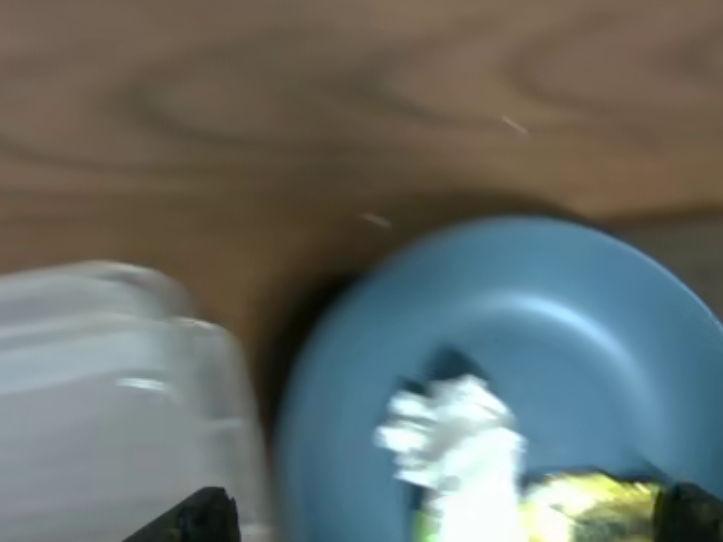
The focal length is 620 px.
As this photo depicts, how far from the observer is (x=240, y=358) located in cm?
28.6

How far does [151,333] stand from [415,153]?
0.509 ft

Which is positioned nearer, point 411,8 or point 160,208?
point 160,208

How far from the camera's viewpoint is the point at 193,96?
1.074 feet

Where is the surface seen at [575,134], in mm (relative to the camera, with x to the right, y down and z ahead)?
(119, -76, 335)

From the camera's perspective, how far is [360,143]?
0.325m

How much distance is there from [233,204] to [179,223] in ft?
0.085

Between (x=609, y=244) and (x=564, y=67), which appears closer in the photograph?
(x=609, y=244)

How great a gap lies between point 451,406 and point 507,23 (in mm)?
225

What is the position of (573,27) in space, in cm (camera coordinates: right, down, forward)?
(12.5, -14.4, 35.7)

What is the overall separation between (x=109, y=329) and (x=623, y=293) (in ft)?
0.752

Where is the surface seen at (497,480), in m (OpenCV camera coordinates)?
(0.055, 0.085, 0.243)

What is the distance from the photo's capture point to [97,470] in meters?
0.265

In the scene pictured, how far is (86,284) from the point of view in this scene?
0.292 metres

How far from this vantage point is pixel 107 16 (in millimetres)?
339

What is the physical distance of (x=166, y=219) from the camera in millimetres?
306

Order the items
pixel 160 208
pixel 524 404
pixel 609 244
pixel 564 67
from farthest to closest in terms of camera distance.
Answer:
pixel 564 67 > pixel 160 208 > pixel 524 404 > pixel 609 244

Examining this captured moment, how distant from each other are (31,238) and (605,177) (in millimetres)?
285

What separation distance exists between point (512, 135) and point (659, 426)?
16.8 centimetres

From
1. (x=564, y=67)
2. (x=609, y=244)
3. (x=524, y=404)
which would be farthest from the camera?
(x=564, y=67)

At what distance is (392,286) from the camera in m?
0.268

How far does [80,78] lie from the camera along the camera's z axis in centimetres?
32.7

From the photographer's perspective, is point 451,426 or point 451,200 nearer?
point 451,426
